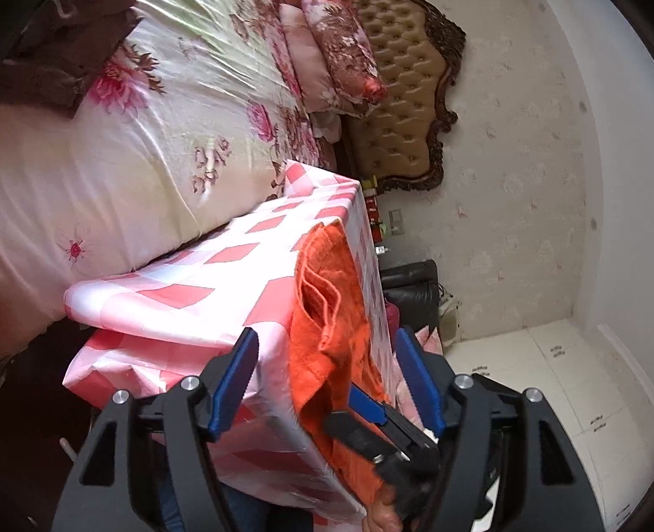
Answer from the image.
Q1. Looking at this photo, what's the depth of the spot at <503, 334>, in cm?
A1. approx. 185.3 centimeters

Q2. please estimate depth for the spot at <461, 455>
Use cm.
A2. approx. 4.6 centimeters

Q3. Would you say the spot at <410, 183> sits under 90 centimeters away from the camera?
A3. no

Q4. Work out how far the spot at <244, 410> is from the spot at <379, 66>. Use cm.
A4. approx. 181.1 centimeters

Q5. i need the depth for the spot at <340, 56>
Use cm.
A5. approx. 82.6 centimeters

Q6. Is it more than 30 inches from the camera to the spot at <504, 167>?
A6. yes

